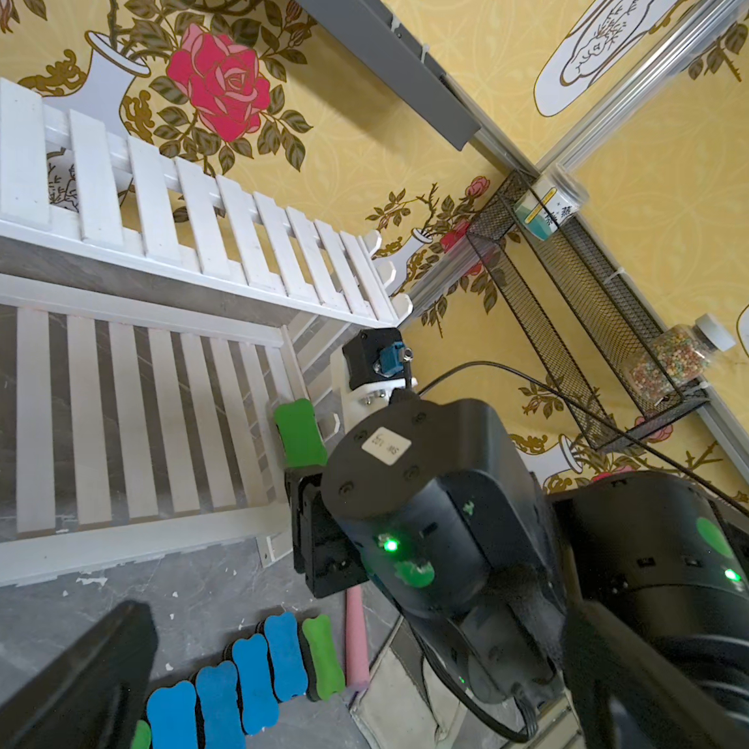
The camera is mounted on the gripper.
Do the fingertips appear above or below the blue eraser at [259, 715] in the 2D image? above
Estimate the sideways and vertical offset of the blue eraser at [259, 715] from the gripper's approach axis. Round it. 0.08 m to the left; 0.34 m down
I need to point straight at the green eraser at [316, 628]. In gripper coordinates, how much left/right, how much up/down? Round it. 0.04 m to the left; 0.35 m down
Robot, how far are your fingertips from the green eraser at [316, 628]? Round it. 0.43 m
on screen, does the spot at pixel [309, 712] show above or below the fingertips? below
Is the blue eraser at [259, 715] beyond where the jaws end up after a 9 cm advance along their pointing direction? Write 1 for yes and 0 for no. 1
